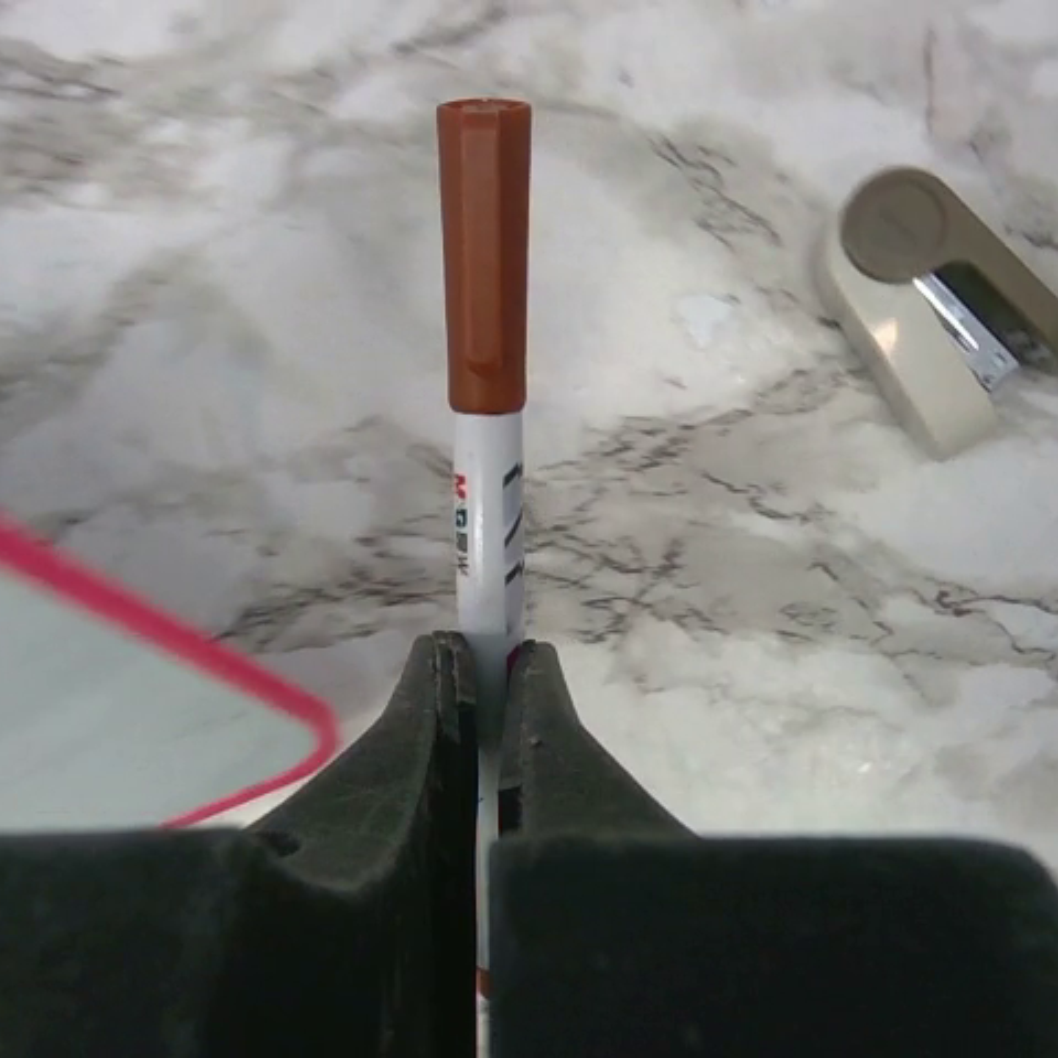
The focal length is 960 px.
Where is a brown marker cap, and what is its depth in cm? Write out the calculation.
Position in the image: (479, 122)
Opposite edges: (483, 100), (483, 413)
Size in pixels = 413 - 100 = 313 px
Real size: about 4.0 cm
Depth = focal length * real size / size in pixels = 960 * 4.0 / 313 = 12.3 cm
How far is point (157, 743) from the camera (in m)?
0.224
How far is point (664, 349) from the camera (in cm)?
25.3
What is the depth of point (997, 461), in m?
0.244
